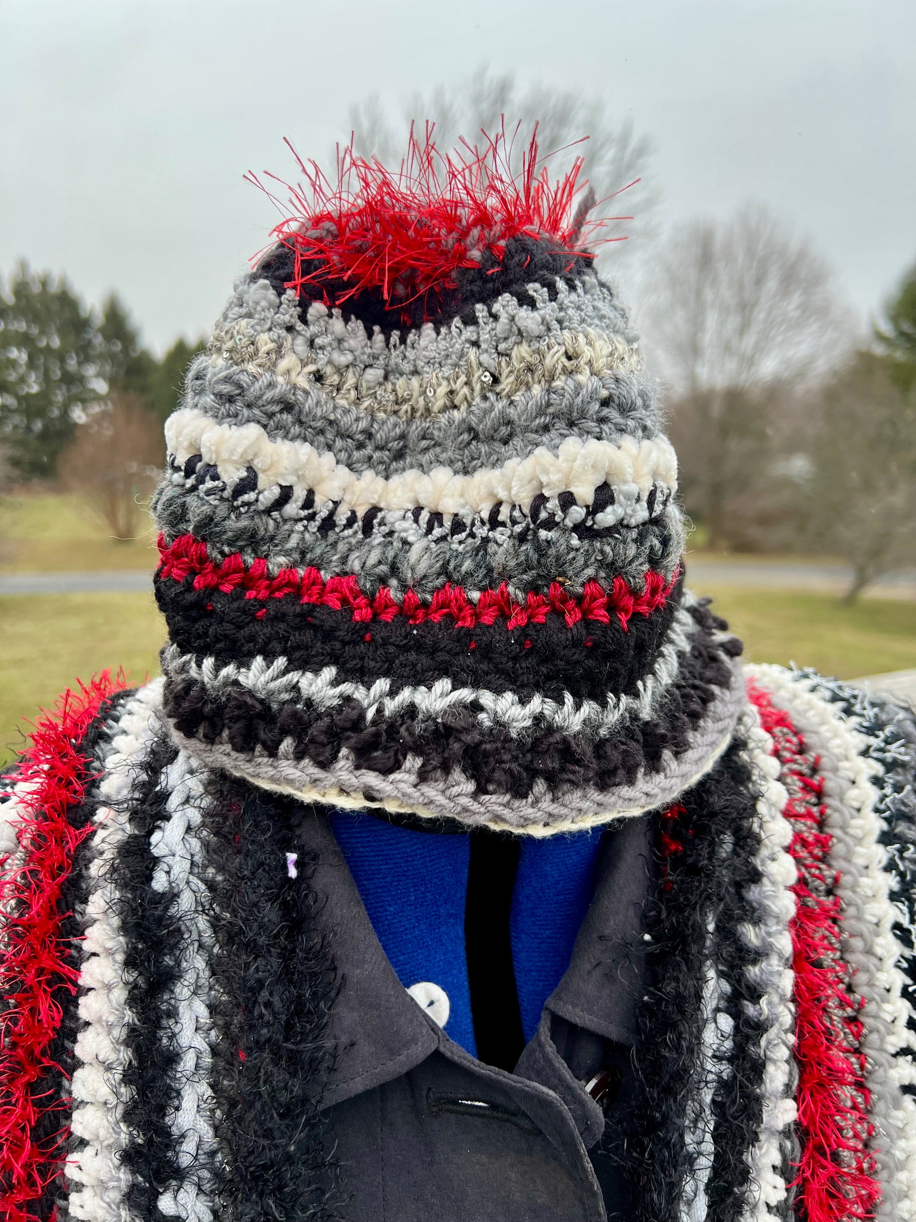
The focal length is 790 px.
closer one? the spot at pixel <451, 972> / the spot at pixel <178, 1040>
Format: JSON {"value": "spot at pixel <178, 1040>"}
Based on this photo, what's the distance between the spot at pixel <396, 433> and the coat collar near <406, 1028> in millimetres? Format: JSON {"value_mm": 251}
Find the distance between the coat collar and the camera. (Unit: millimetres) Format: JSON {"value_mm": 341}
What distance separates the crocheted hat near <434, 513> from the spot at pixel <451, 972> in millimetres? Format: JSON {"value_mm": 222}
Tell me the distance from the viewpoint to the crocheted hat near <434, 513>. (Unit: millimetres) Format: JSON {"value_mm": 313}
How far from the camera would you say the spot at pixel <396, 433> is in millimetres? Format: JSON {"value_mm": 316}
